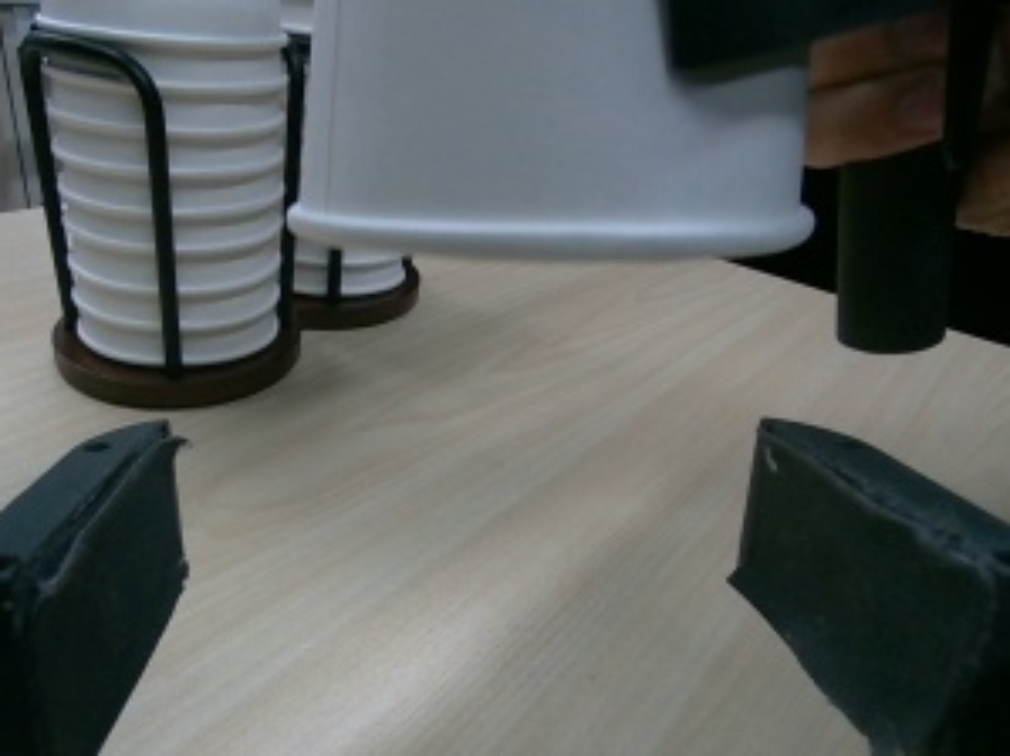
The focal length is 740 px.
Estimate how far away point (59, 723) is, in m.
0.07
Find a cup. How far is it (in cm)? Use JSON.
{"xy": [518, 136], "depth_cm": 9.2}
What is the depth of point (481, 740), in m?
0.18
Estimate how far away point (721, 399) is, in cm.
34.1
